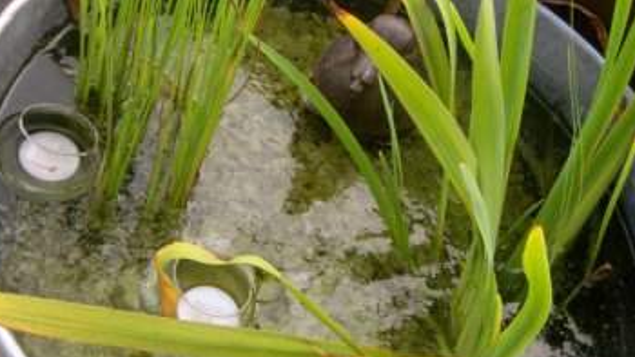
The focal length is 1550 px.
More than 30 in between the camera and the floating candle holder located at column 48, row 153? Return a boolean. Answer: true
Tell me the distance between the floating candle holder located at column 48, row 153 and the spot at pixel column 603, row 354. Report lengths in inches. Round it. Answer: The estimated distance from the spot at pixel column 603, row 354 to the floating candle holder located at column 48, row 153 is 15 in.
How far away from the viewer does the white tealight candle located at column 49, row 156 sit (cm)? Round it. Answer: The white tealight candle located at column 49, row 156 appears at a camera distance of 100 cm.
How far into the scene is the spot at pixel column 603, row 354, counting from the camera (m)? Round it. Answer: The distance from the camera to the spot at pixel column 603, row 354 is 1.02 m.
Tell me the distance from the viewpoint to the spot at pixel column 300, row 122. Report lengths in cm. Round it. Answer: The estimated depth of the spot at pixel column 300, row 122 from the camera is 108 cm.
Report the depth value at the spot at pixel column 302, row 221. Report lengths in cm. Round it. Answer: In this image, the depth of the spot at pixel column 302, row 221 is roughly 103 cm.
